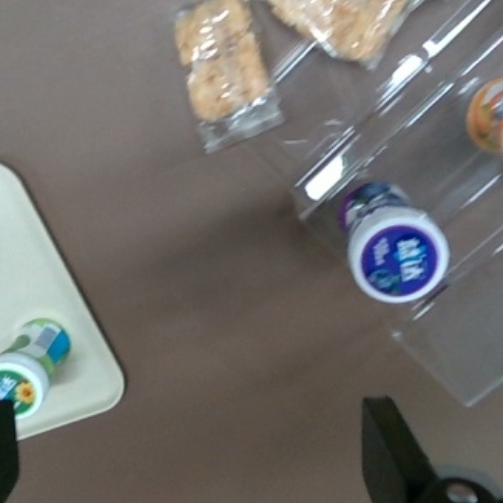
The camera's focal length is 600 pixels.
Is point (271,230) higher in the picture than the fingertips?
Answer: Yes.
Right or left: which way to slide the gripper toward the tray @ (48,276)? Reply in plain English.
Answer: Going by the photo, left.
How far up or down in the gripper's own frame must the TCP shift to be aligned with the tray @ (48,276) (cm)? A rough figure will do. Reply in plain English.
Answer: It's 7 cm down in the gripper's frame.
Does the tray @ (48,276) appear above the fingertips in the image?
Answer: Yes.
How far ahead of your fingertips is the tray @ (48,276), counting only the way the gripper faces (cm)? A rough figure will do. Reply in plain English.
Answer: 38 cm.
